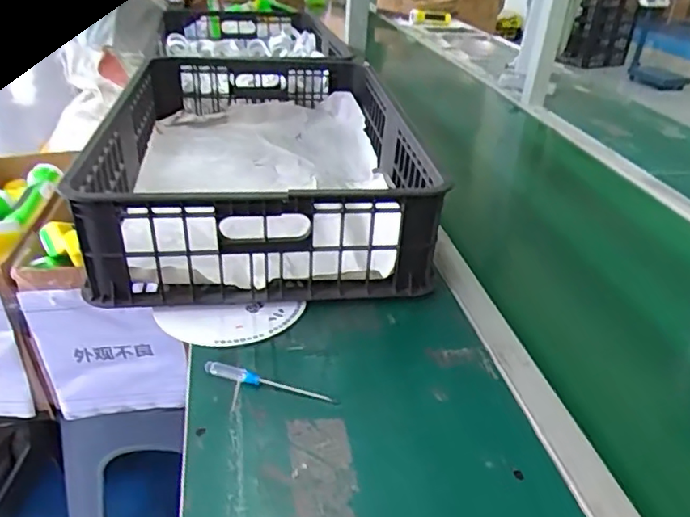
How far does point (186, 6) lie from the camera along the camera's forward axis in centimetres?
151.9

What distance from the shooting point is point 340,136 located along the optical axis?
41.23 inches

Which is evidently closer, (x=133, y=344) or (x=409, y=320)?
(x=409, y=320)

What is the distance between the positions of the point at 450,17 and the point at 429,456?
2.219 meters

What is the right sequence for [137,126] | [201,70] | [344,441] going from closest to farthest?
1. [344,441]
2. [137,126]
3. [201,70]

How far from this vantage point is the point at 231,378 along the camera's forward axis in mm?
551

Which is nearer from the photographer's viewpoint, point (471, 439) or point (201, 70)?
point (471, 439)

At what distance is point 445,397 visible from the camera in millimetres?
548

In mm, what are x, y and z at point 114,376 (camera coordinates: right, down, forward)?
(-313, 160, 789)

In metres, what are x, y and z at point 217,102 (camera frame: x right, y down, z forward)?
(-0.235, -0.288, 1.070)

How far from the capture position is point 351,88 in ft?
3.528

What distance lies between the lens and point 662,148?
47.85 inches

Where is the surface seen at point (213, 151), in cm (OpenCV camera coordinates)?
(-22.3, -18.3, 99.2)

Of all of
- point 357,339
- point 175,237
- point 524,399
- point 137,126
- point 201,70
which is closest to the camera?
point 524,399

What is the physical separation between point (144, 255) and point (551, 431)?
427mm

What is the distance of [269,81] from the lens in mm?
1085

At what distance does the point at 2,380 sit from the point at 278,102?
640mm

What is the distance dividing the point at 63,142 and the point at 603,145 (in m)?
1.211

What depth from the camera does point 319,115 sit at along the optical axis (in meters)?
1.080

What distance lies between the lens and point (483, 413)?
52.9 centimetres

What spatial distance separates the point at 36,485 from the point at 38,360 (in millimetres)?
653

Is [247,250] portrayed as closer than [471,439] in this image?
No

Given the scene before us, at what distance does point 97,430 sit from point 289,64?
27.25 inches
